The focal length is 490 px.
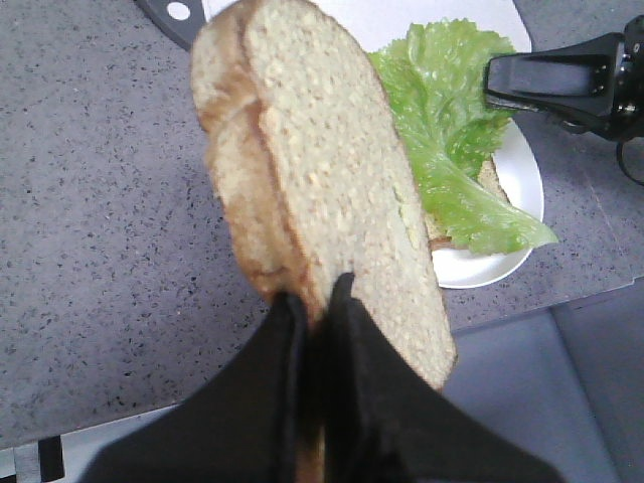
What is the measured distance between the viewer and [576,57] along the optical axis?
0.30 meters

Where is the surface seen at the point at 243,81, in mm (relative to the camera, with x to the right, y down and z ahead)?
(-18, -31, 111)

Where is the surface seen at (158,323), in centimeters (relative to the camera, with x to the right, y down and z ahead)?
(-8.9, 5.6, 26.8)

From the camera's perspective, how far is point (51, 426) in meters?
0.23

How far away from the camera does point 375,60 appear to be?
31.7 cm

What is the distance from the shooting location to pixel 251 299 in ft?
0.95

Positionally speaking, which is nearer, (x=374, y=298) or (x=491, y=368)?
(x=374, y=298)

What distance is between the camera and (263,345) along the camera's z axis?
93 mm

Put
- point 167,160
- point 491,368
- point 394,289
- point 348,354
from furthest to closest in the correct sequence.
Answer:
point 491,368 → point 167,160 → point 394,289 → point 348,354

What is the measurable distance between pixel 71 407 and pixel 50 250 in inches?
3.21

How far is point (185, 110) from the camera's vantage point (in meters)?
0.32

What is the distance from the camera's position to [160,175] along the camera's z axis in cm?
30.1

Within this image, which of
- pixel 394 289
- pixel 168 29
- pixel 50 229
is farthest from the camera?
pixel 168 29

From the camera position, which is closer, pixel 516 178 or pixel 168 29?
pixel 168 29

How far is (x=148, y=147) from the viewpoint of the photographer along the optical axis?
0.30m

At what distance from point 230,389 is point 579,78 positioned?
0.30 metres

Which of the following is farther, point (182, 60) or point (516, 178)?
point (516, 178)

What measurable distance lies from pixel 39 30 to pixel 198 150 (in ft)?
0.40

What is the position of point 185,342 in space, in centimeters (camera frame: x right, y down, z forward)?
(-7.5, 6.7, 26.9)

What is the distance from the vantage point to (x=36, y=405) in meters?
0.24

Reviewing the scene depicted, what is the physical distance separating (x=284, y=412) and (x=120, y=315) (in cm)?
21.9

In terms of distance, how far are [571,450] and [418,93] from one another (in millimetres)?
1069

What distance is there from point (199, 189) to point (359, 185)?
183 millimetres
